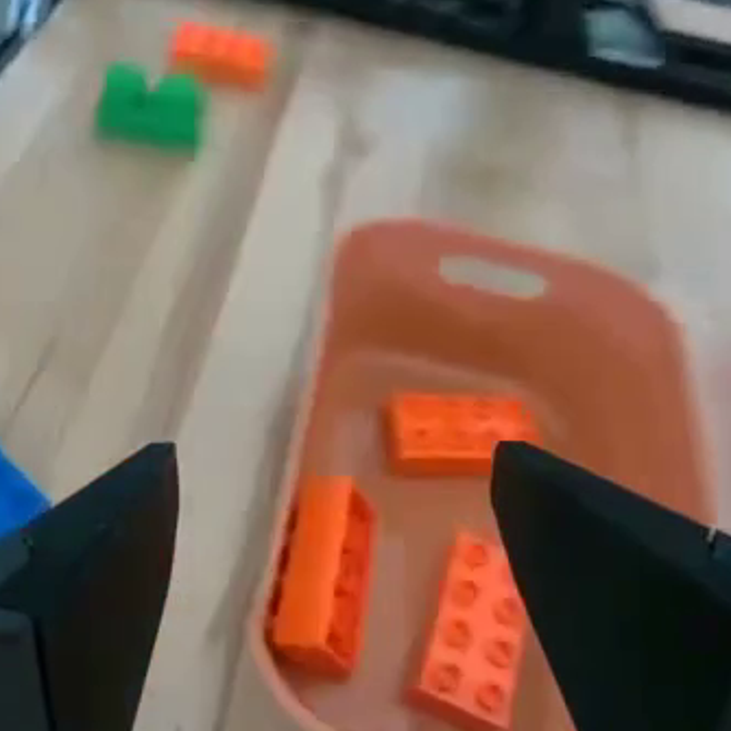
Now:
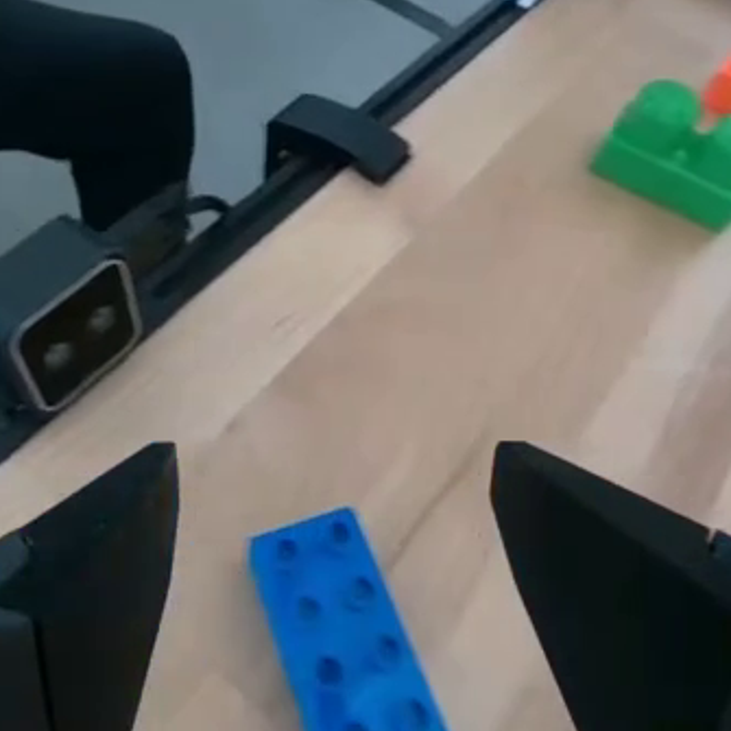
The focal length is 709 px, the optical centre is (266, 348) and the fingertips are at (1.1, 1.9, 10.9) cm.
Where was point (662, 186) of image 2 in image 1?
[148, 132]
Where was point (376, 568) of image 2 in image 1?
out of view
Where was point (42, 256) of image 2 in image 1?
out of view
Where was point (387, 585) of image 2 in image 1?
[0, 447]
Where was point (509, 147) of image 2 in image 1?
[37, 136]
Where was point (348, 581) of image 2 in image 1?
out of view
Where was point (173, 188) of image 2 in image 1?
out of view
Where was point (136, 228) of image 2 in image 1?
out of view
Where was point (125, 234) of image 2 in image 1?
out of view
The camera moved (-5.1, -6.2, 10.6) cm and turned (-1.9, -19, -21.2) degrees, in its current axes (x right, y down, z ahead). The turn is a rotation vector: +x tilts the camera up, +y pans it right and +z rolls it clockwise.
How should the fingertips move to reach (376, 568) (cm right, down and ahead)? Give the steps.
Match in image 1: out of view, so can't triangulate
Depth ≈ 19.2 cm
Right of the camera = (x − centre x) × depth / focal length = (376 − 266) × 19.2 / 709 = 3.0 cm
Down from the camera = (y − centre y) × depth / focal length = (568 − 348) × 19.2 / 709 = 6.0 cm
From the fingertips = (right, down, depth) − fingertips = (3.0, 6.0, 19.2) − (1.1, 1.9, 10.9) = (1.9, 4.1, 8.3) cm
Would closing now pinch that exact spot? no
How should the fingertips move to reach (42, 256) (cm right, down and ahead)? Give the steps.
Match in image 1: out of view, so can't triangulate
Depth ≈ 20.1 cm
Right of the camera = (x − centre x) × depth / focal length = (42 − 266) × 20.1 / 709 = -6.4 cm
Down from the camera = (y − centre y) × depth / focal length = (256 − 348) × 20.1 / 709 = -2.6 cm
From the fingertips = (right, down, depth) − fingertips = (-6.4, -2.6, 20.1) − (1.1, 1.9, 10.9) = (-7.5, -4.5, 9.2) cm
Would closing now pinch that exact spot? no
